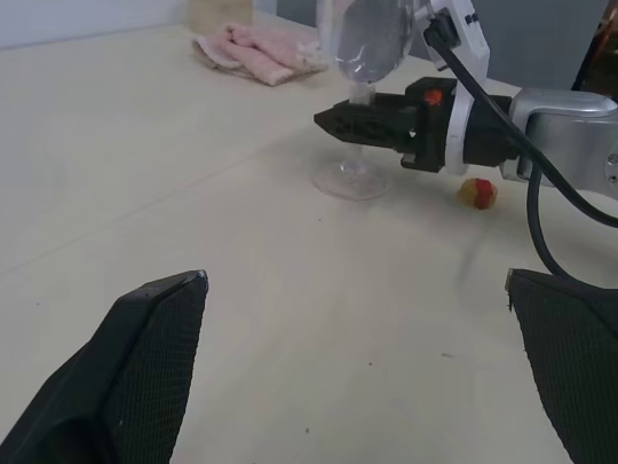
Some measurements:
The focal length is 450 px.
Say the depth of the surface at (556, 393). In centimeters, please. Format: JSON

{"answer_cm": 8.0}

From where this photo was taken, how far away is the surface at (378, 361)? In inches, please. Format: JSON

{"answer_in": 9.6}

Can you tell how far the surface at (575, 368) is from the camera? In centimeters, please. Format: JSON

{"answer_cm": 7.5}

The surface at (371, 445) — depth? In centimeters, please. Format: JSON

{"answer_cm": 20.6}

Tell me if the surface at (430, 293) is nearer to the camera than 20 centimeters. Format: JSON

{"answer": false}

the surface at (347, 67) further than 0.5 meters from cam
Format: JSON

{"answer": false}

